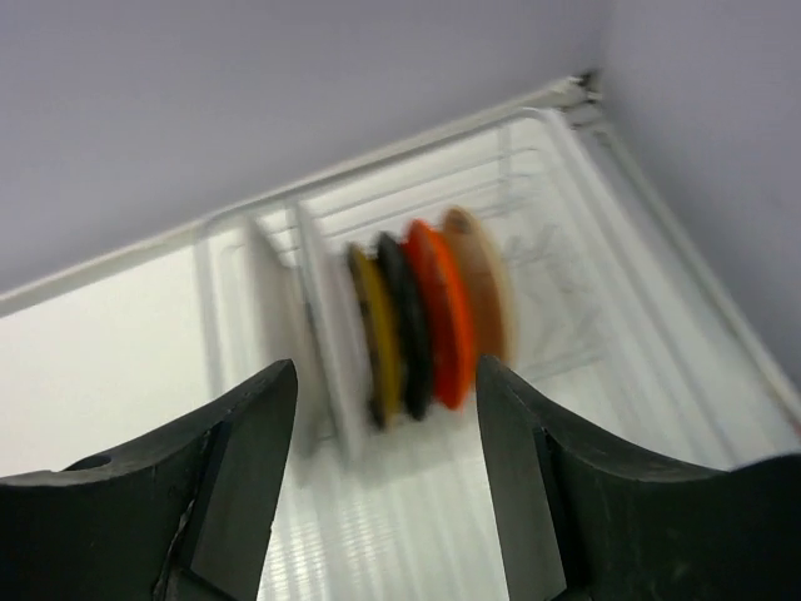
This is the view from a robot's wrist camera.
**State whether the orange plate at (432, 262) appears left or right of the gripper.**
Should be right.

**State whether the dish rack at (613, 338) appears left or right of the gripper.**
Should be right.

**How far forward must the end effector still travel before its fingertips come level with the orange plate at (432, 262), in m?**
0.141 m ahead.

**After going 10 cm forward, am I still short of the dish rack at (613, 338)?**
Yep

